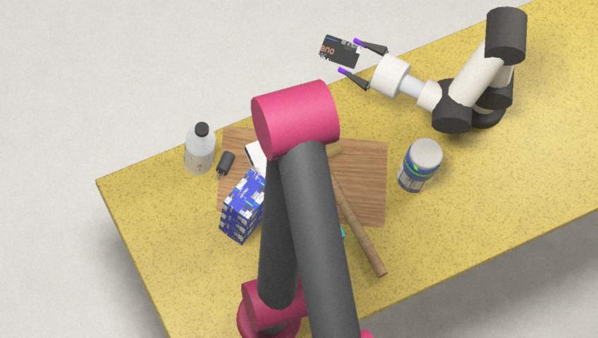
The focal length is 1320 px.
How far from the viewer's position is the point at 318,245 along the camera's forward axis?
6.745 ft

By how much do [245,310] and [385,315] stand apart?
0.818 metres

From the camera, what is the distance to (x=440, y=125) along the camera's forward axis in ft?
9.198

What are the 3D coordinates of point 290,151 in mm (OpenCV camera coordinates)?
(-13, -27, 2040)

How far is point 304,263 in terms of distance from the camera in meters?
2.071

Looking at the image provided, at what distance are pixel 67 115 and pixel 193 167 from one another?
855mm

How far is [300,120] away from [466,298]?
1636 mm

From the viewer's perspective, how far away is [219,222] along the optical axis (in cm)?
280.9

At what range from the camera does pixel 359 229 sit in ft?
9.389

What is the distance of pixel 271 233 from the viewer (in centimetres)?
232.9

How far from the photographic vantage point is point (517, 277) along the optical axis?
3.577m

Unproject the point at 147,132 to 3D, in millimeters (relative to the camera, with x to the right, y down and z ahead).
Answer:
(-414, -101, 3607)

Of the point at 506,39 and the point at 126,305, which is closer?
the point at 506,39

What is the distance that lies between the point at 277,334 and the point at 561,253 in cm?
116.7

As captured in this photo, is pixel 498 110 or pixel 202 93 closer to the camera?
pixel 498 110

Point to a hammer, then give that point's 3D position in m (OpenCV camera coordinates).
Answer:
(354, 218), at (0.121, 0.108, 2.870)

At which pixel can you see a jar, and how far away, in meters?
[419,165], 2.800 meters

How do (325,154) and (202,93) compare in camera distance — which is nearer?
(325,154)

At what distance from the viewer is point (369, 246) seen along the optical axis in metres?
2.851
